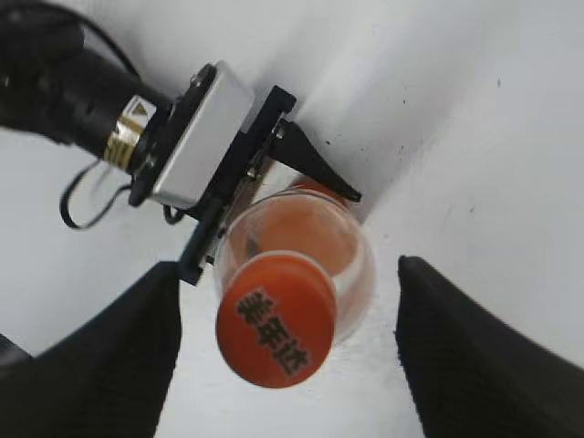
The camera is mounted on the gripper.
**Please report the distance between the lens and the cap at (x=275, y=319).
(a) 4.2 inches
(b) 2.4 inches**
a

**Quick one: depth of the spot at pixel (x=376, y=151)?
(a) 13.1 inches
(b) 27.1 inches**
a

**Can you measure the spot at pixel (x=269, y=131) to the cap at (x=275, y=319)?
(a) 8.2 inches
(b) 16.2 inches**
a

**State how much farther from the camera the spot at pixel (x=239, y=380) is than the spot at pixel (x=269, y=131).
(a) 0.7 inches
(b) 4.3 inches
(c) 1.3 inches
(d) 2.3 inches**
d

